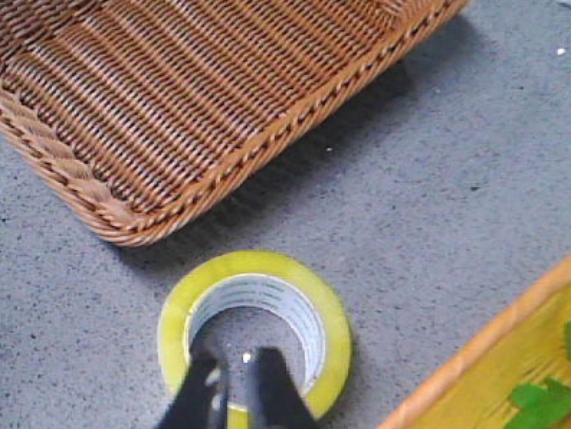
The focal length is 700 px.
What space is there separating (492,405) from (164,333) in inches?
7.76

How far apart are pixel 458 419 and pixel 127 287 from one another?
21.6 centimetres

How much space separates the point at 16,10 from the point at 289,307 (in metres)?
0.294

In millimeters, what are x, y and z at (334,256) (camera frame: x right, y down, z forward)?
(33, 29, 484)

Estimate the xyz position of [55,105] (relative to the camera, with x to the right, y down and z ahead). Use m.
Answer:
(-0.166, -0.078, 0.497)

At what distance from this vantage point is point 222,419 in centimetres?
9.1

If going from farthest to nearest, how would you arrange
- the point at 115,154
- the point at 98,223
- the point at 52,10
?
the point at 52,10 > the point at 115,154 > the point at 98,223

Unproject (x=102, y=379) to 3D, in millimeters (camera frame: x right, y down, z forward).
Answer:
(-112, 101, 426)

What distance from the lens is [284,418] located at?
89mm

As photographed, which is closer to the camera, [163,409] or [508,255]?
[163,409]

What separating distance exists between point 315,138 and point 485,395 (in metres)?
0.214

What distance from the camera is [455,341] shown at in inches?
18.20

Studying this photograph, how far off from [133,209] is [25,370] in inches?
4.80

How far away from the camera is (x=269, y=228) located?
1.599ft

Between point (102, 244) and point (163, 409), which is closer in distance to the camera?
point (163, 409)

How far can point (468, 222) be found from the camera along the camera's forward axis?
50.8 centimetres

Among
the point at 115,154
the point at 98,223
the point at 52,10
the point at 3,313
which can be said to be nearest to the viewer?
the point at 98,223

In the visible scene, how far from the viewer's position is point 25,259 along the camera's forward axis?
456mm

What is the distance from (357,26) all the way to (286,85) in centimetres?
8.4

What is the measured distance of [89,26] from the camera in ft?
1.764

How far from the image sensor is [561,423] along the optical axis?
17.16 inches

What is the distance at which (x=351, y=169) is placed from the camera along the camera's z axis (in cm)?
51.8

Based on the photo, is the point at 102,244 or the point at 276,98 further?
the point at 276,98
